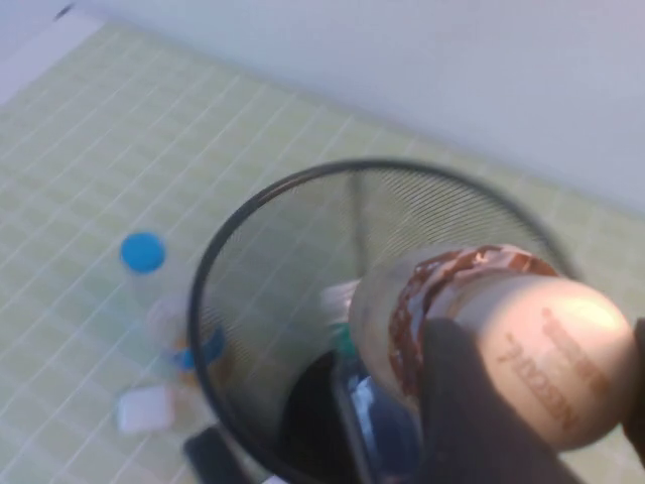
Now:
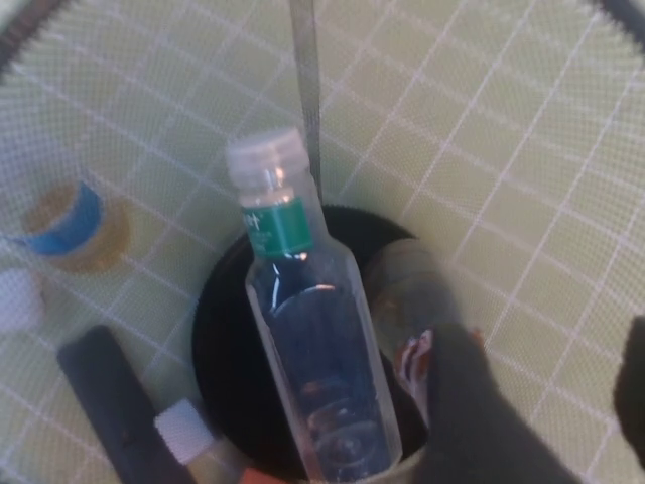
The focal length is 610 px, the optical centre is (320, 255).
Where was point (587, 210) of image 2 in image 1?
hidden
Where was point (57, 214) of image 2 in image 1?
[202, 336]
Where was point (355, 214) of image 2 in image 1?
hidden
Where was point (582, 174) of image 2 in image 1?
hidden
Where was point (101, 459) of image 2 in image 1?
out of view
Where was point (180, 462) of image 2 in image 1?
out of view
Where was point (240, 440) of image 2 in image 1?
out of view
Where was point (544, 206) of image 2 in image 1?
hidden
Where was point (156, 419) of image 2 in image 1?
out of view
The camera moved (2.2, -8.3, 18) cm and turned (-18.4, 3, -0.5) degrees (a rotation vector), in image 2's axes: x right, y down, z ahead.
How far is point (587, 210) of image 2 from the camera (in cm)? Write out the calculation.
In image 1: hidden, so can't triangulate
Depth ≈ 47.4 cm
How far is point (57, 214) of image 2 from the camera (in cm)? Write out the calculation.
In image 1: (202, 336)
Lens distortion: small
With the camera's turn undone = (202, 336) rotated by (18.4, -3, 0.5) degrees = (167, 137)
Disparity in x = 167 − 57 = 110 px
Pixels from centre = 167 − 320 = -153 px
Depth = (focal length × move right − pixels from centre × move ahead) / disparity = (610 × 2.2 − (-153) × 18) / 110 = (1342 − (-2754)) / 110 = 4096 / 110 = 37.2 cm
